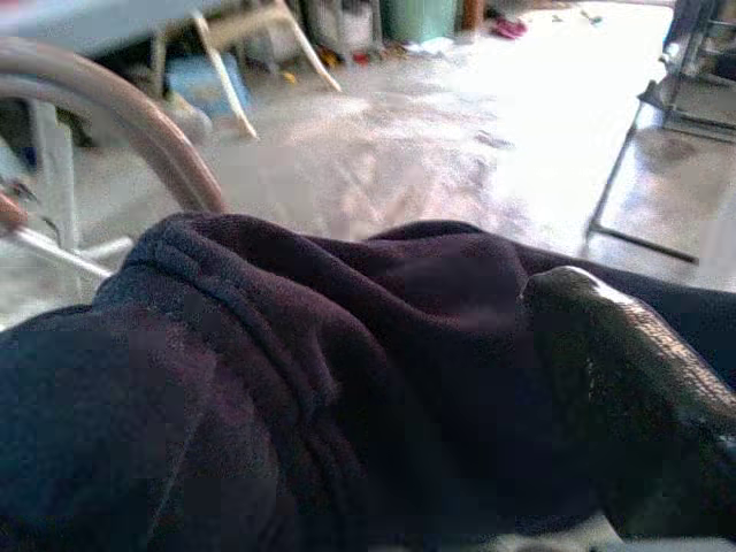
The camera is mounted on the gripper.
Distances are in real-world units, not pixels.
Length of the straight line joining point (201, 350) and point (630, 488)?
Straight line: 6.8 centimetres.

I need the actual distance from point (636, 492) to point (107, 481), not the on-screen one.
Around 7.3 centimetres.

Give the depth of point (107, 481) relative to the camera.
The camera is 6.1 centimetres from point (107, 481).

Does point (336, 384) appear deeper in the image than point (54, 185)?
no

Quick one: depth of point (646, 308)?
About 7.6 centimetres from the camera.

Estimate the true distance between point (336, 384) and point (646, 308).
Looks like 5.7 centimetres.

